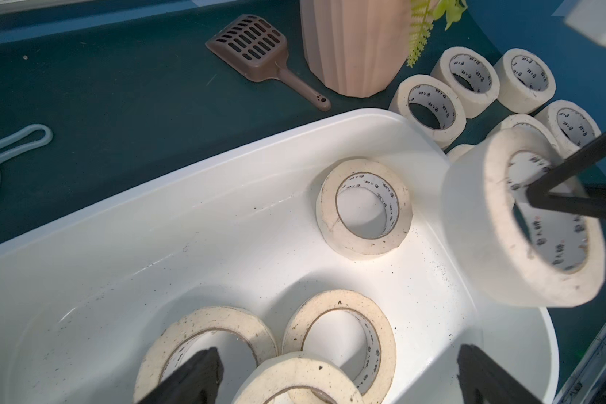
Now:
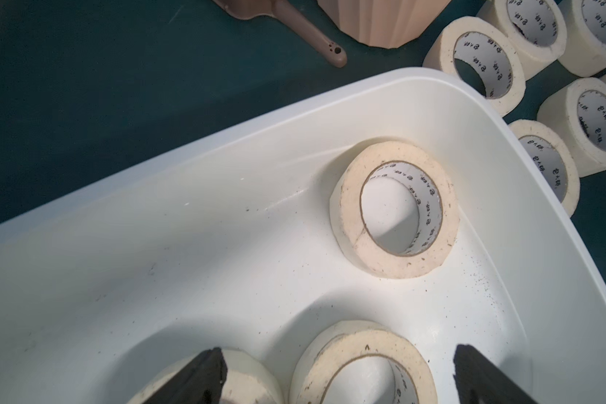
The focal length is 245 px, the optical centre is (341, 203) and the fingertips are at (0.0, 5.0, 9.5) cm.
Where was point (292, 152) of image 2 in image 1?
[288, 164]
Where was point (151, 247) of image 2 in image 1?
[187, 230]
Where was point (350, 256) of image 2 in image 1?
[329, 239]
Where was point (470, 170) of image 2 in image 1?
[419, 178]
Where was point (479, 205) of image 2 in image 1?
[430, 205]
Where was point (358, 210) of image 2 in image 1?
[334, 205]
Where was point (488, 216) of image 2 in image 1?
[437, 213]
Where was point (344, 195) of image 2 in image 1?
[324, 195]
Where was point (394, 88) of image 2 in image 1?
[355, 121]
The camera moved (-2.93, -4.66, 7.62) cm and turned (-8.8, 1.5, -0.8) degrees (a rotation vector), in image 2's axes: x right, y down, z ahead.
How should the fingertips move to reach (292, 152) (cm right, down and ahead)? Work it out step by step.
Match in image 1: (288, 164)
Lens distortion: small
Corrected for the turn = (288, 164) rotated by (8.8, -1.5, 0.8) degrees = (280, 123)
Disparity in y = 123 − 152 = -29 px
Pixels from centre = 123 − 203 = -80 px
Depth = (focal length × move down − pixels from centre × move ahead) ÷ disparity = (245 × (-4.66) − (-80) × 7.62) ÷ (-29) = (-1141.7 − (-609.6)) ÷ (-29) = -532.1 ÷ (-29) = 18.3 cm
Right of the camera ≈ -3.6 cm
Down from the camera ≈ -3.5 cm
From the fingertips = (right, down, depth) − fingertips = (-3.6, -3.5, 18.3) − (0.0, 5.0, 9.5) = (-3.6, -8.5, 8.8) cm
Is that point where the fingertips would close? no
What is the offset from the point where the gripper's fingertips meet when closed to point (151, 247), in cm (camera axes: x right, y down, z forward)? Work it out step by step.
Match in image 1: (187, 230)
Lens distortion: small
Corrected for the turn = (187, 230) rotated by (8.8, -1.5, 0.8) degrees = (179, 190)
Disparity in y = 190 − 247 = -57 px
Pixels from centre = 190 − 203 = -13 px
Depth = (focal length × move down − pixels from centre × move ahead) ÷ disparity = (245 × (-4.66) − (-13) × 7.62) ÷ (-57) = (-1141.7 − (-99.06)) ÷ (-57) = -1042.64 ÷ (-57) = 18.3 cm
Right of the camera ≈ -14.2 cm
Down from the camera ≈ 3.0 cm
From the fingertips = (right, down, depth) − fingertips = (-14.2, 3.0, 18.3) − (0.0, 5.0, 9.5) = (-14.2, -2.0, 8.8) cm
Is that point where the fingertips would close? no
